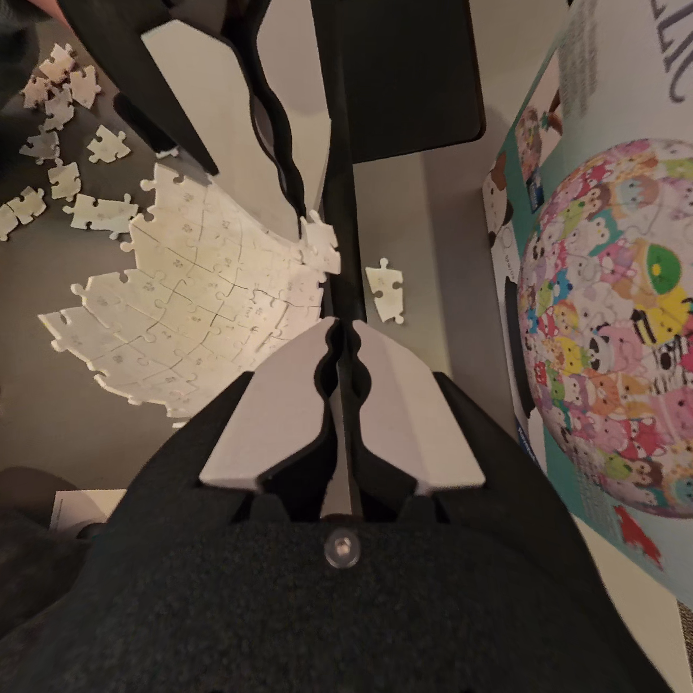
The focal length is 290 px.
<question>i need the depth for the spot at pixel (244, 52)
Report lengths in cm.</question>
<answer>It's about 11.1 centimetres away.</answer>
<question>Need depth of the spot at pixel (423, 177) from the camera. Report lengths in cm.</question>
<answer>Approximately 20.6 centimetres.</answer>
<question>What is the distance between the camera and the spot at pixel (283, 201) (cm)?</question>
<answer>Somewhere near 14.0 centimetres.</answer>
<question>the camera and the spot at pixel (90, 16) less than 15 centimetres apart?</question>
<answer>yes</answer>
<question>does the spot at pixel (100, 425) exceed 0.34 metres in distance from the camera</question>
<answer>no</answer>
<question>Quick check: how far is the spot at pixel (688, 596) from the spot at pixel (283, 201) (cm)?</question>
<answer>roughly 19.6 centimetres</answer>
